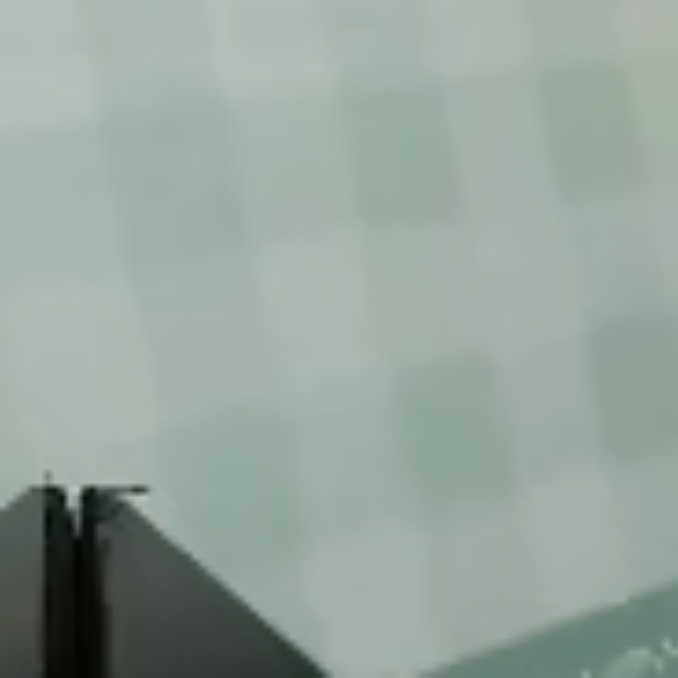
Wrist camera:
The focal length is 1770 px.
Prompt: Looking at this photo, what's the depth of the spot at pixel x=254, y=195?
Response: 464 millimetres

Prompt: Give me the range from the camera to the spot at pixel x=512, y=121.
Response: 526 millimetres

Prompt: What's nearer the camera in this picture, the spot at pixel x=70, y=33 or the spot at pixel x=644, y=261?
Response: the spot at pixel x=70, y=33

